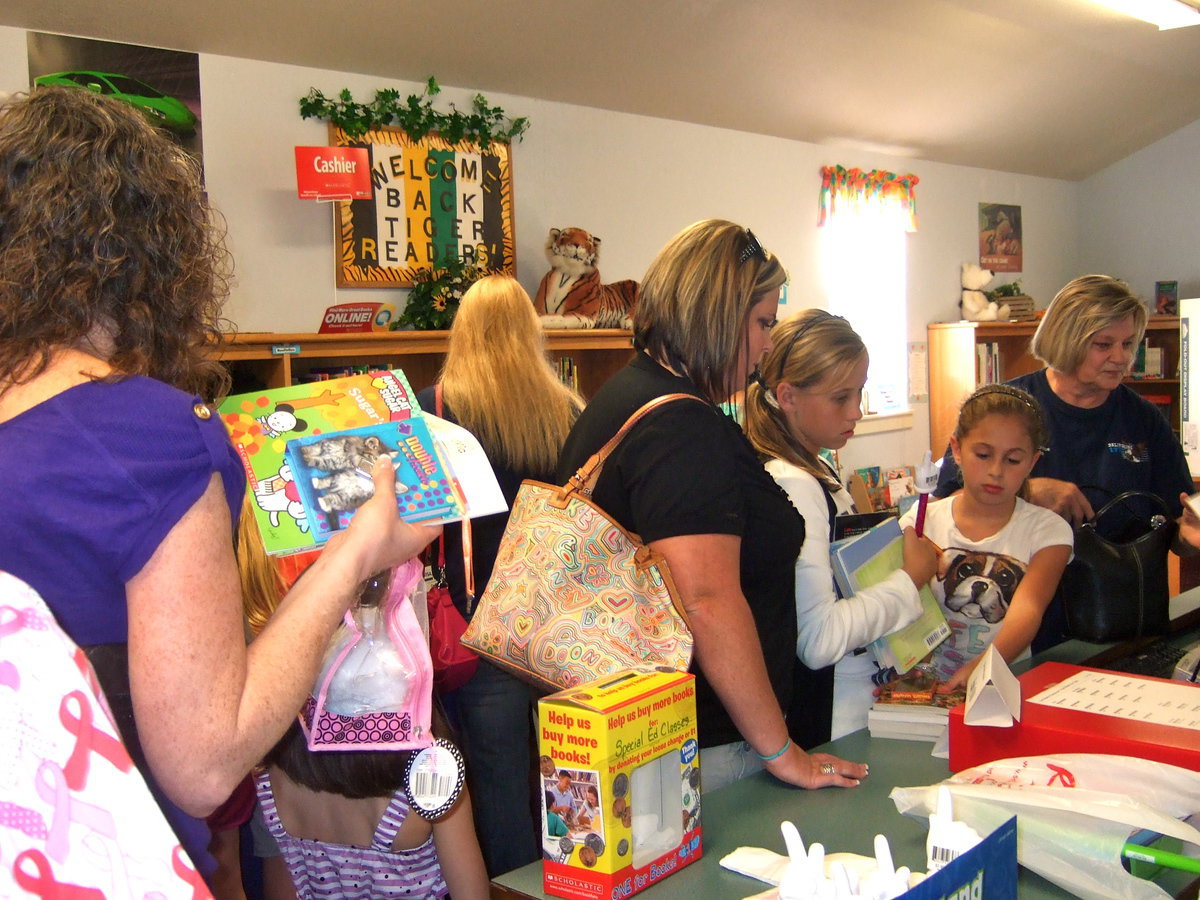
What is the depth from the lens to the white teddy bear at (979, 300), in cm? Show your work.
Edge pixels: (977, 264), (977, 321)
Physical span parallel to the image plane ≈ 34.6 cm
Span in pixels = 321 - 264 = 57 px
Focal length ≈ 1030 px
Distance = focal length × physical span / span in pixels = 1030 × 34.6 / 57 = 625.2 cm
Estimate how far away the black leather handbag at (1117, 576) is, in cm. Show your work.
Edge pixels: (1121, 493), (1120, 641)
Physical span parallel to the image plane ≈ 28.8 cm
Span in pixels = √((1121 - 1120)² + (641 - 493)²) = 148 px
Distance = focal length × physical span / span in pixels = 1030 × 28.8 / 148 = 200.4 cm
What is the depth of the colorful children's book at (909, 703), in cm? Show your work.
Edge pixels: (874, 701), (963, 701)
Physical span parallel to the image plane ≈ 14.1 cm
Span in pixels = 963 - 874 = 89 px
Distance = focal length × physical span / span in pixels = 1030 × 14.1 / 89 = 163.2 cm
